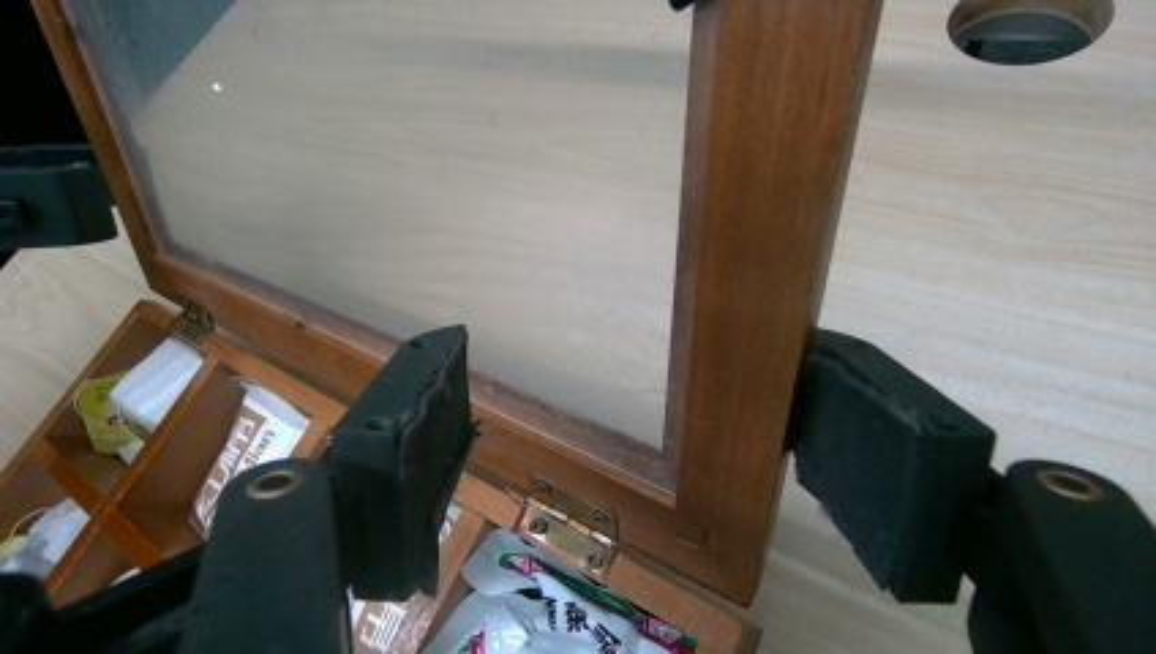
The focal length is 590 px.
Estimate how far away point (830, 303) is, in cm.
19.5
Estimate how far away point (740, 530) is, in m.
0.097
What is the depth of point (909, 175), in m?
0.207
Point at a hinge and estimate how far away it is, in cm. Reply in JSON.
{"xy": [568, 524], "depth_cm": 13.8}
